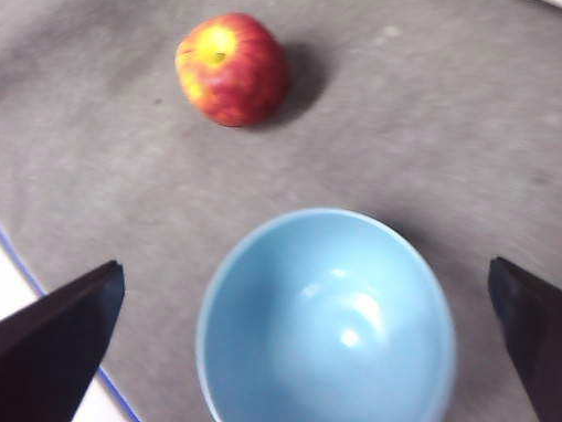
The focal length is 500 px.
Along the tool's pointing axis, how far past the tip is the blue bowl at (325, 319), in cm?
The gripper's remaining advance to be level with the blue bowl at (325, 319) is 13.1 cm.
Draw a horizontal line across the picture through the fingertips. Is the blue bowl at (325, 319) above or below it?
The blue bowl at (325, 319) appears below the fingertips in the picture.
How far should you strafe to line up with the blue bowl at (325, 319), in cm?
The left/right gap between the gripper fingers and the blue bowl at (325, 319) measures 1.1 cm to the right.
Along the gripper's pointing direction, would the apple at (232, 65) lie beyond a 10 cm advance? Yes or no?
yes
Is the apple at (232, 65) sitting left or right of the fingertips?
To reach the apple at (232, 65), the hand has to go left.
